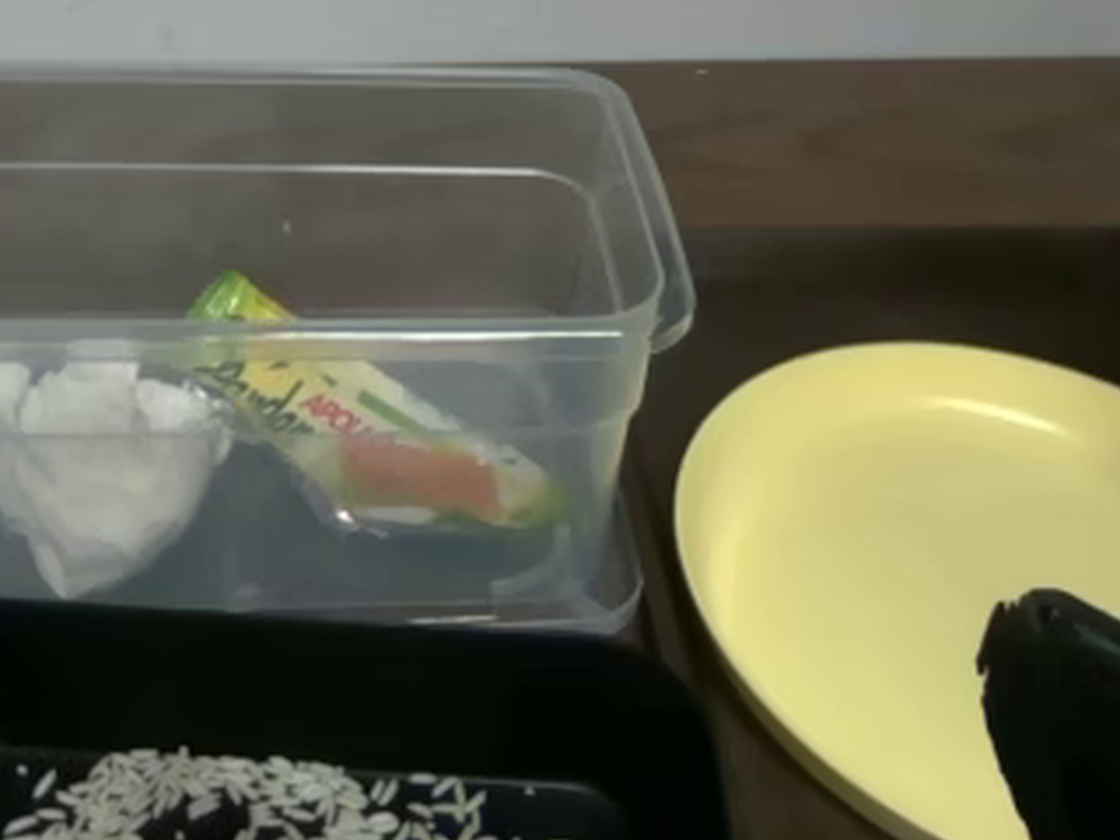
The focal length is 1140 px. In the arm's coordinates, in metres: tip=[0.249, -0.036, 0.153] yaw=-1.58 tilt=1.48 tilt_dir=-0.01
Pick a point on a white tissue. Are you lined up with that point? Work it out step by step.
White tissue: pixel (89, 449)
Spot straight below the gripper: below the image
Offset right in the image ≈ -0.080 m
Offset up in the image ≈ 0.132 m
Image right, in the arm's axes = (cos(yaw), sin(yaw)) = (cos(-1.58), sin(-1.58)) = (-0.009, -1.000)
Image up, in the arm's axes = (-sin(yaw), cos(yaw)) = (1.000, -0.009)
Move = offset right · image right + offset up · image up = -0.080 · (-0.009, -1.000) + 0.132 · (1.000, -0.009) = (0.133, 0.079) m
Target = tip + move = (0.249, -0.036) + (0.133, 0.079) = (0.382, 0.043) m
Length of the move = √(0.133² + 0.079²) = 0.155 m
Lined up (within 0.02 m)? 0.155 ≥ 0.02, so no
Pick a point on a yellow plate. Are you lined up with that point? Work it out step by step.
Yellow plate: pixel (922, 481)
Spot straight below the gripper: below the image
Offset right in the image ≈ 0.147 m
Offset up in the image ≈ 0.195 m
Image right, in the arm's axes = (cos(yaw), sin(yaw)) = (cos(-1.58), sin(-1.58)) = (-0.009, -1.000)
Image up, in the arm's axes = (-sin(yaw), cos(yaw)) = (1.000, -0.009)
Move = offset right · image right + offset up · image up = 0.147 · (-0.009, -1.000) + 0.195 · (1.000, -0.009) = (0.194, -0.149) m
Target = tip + move = (0.249, -0.036) + (0.194, -0.149) = (0.443, -0.185) m
Length of the move = √(0.194² + (-0.149)²) = 0.245 m
Lined up (within 0.02 m)? 0.245 ≥ 0.02, so no
